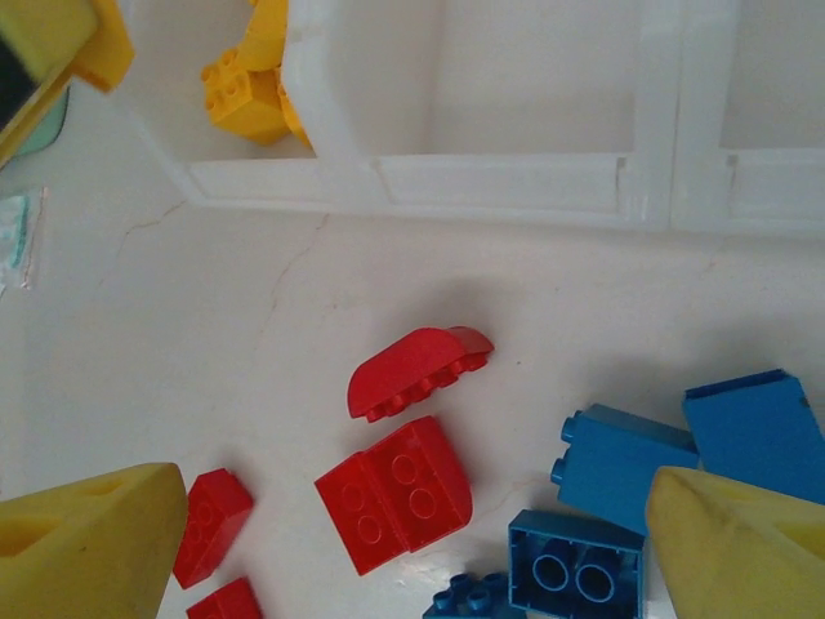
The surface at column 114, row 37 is 4.6 in above the table.
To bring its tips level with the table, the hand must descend 5.1 in.
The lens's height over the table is 8.3 in.
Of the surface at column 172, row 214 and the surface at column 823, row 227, the surface at column 172, row 214 is lower.
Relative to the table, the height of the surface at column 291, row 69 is 3.1 in.
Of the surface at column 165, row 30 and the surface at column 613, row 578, the surface at column 613, row 578 is lower.
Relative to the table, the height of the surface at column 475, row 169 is 1.8 in.
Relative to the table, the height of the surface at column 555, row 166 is 1.8 in.
